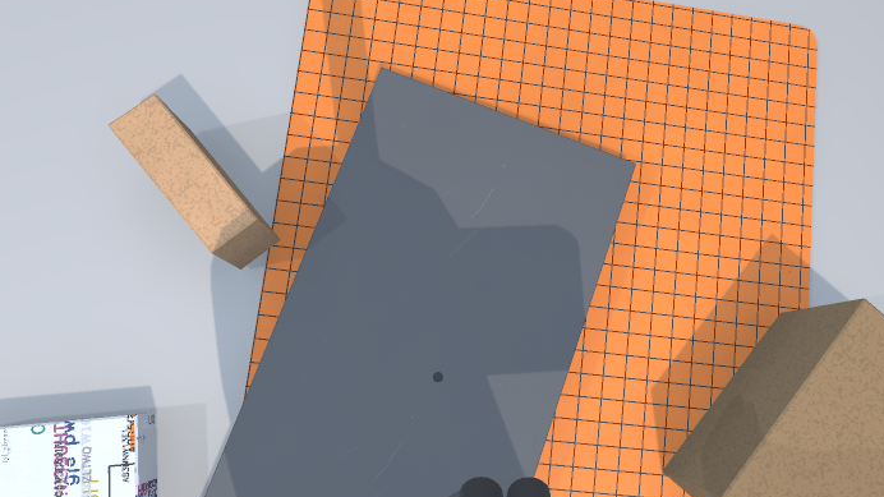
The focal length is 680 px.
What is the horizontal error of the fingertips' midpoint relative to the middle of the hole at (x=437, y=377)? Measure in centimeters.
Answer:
Around 3.7 cm.
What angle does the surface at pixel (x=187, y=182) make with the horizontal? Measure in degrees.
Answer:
Around 0°.
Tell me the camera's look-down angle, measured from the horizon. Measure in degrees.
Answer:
Around 80°.
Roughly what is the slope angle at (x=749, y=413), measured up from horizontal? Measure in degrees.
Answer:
Around 90°.
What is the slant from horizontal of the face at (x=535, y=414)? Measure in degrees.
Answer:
Around 0°.
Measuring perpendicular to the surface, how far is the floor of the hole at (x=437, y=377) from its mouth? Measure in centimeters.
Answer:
Around 0.8 cm.
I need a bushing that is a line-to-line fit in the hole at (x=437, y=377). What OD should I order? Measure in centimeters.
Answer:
Around 0.4 cm.
